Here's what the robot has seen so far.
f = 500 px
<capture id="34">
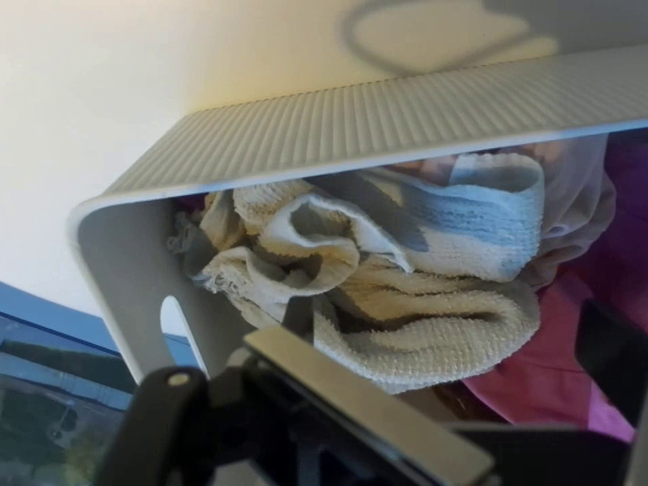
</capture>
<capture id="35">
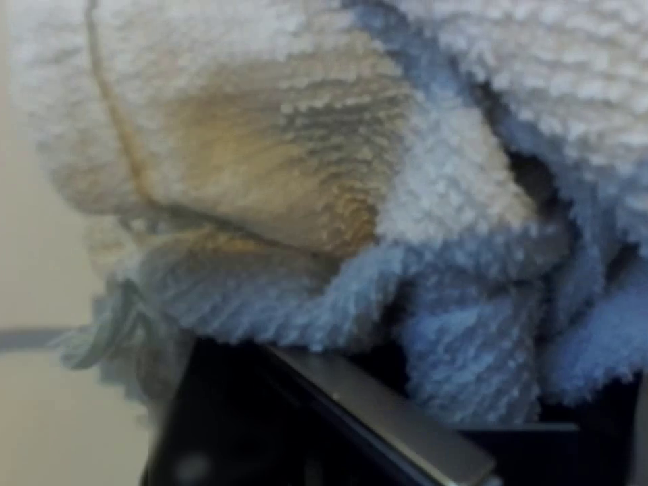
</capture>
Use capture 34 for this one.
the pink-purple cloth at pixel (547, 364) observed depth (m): 0.346
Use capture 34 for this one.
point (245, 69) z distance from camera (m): 0.337
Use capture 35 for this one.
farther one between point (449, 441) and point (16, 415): point (16, 415)
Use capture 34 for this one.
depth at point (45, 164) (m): 0.375
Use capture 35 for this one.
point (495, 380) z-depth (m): 0.082
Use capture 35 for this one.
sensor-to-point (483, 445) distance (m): 0.076
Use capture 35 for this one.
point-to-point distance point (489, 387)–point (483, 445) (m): 0.010
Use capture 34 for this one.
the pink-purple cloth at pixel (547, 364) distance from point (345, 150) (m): 0.234
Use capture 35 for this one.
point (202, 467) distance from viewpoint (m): 0.079
